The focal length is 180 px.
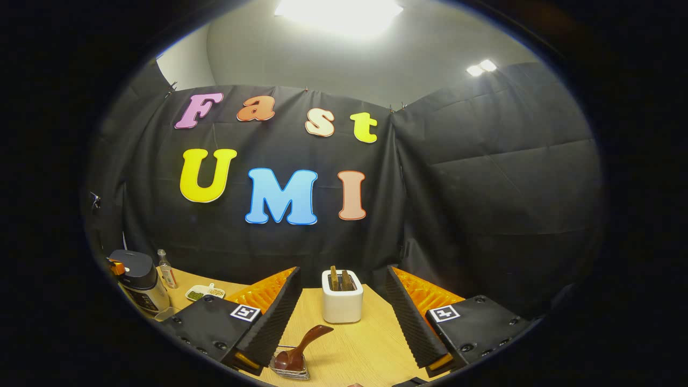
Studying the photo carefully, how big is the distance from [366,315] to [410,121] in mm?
1278

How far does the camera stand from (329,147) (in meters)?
1.00

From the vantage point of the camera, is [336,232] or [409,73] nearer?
[336,232]

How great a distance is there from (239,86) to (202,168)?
2.492ft

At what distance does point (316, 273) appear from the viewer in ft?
2.78

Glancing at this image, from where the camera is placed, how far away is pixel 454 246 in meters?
0.66

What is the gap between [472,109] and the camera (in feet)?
2.02

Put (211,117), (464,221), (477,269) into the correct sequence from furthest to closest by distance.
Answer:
(211,117) → (464,221) → (477,269)

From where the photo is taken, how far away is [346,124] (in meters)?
1.09

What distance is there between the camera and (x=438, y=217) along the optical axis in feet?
2.58

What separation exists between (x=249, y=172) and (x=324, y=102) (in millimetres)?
754

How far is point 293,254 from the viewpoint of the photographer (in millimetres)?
817

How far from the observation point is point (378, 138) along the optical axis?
3.830ft

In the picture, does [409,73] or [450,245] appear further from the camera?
[409,73]

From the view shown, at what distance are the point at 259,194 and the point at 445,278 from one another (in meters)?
1.04

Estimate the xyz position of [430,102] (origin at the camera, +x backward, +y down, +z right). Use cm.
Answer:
(-88.6, -71.3, 56.3)

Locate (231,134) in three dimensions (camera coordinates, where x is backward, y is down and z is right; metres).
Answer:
(-0.765, -0.407, -0.661)

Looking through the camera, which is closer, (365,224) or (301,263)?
(301,263)

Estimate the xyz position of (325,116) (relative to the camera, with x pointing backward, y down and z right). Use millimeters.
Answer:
(-1033, -602, -140)

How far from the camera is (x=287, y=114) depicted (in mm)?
926

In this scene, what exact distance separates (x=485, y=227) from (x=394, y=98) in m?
1.44

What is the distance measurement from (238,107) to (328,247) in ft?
3.72

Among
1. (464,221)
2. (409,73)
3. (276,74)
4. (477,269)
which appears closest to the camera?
(477,269)
